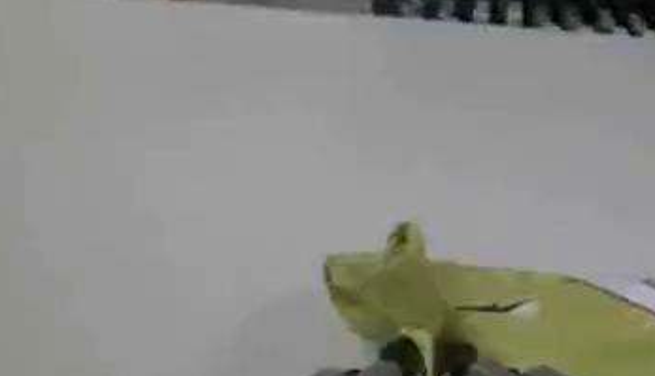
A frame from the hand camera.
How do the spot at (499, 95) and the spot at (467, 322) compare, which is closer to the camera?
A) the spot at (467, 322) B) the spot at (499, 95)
A)
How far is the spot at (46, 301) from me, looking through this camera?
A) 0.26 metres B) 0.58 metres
A)
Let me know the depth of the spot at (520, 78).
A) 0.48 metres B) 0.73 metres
A)
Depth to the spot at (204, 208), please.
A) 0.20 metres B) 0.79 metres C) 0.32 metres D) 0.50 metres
C)
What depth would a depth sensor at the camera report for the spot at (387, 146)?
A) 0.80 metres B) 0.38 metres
B)
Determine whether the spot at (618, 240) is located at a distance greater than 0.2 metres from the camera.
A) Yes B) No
A)
